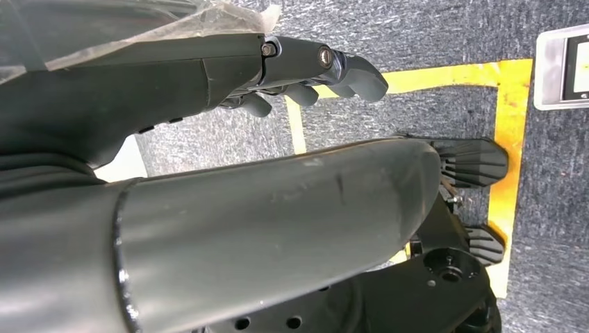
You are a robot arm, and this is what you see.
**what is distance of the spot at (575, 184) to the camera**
0.463 m

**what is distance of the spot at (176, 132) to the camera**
1.076 m

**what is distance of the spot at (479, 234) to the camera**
0.565 m

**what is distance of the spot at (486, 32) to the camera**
0.462 m

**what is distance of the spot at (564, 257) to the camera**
0.505 m

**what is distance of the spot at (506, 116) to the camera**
0.483 m

